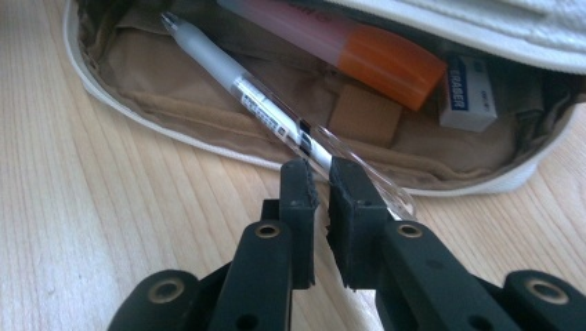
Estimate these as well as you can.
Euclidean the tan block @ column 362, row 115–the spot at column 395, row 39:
3 cm
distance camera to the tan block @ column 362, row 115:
13 cm
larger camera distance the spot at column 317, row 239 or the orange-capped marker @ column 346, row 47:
the orange-capped marker @ column 346, row 47
